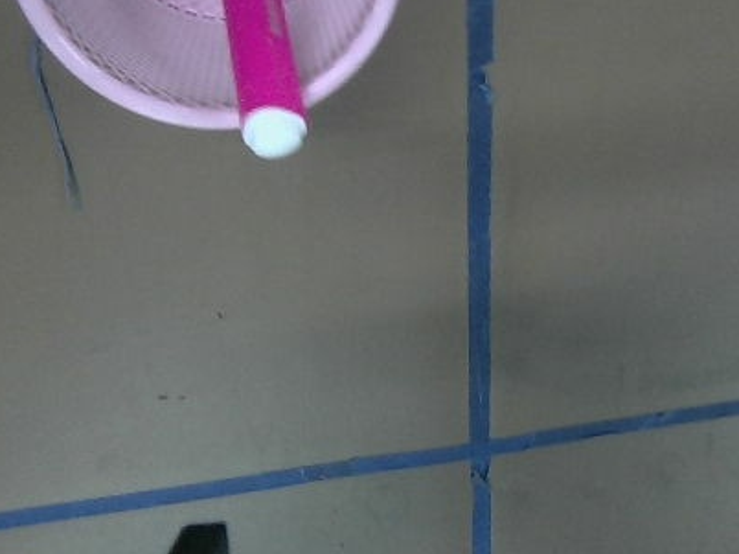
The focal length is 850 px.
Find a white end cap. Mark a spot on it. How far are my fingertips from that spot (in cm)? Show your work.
Where the fingertips would meet: at (485, 544), depth ≈ 16.0 cm
White end cap: at (272, 129), depth ≈ 19.6 cm
Forward = object depth − fingertip depth = 19.6 − 16.0 = 3.6 cm
Right of the fingertips ≈ -4.7 cm
Down from the fingertips ≈ -8.2 cm
Distance = √(forward² + right² + down²) = √(3.6² + (-4.7)² + (-8.2)²) = 10.1 cm
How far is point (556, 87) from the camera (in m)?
0.328
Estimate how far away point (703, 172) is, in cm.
35.8
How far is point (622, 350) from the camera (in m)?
0.395
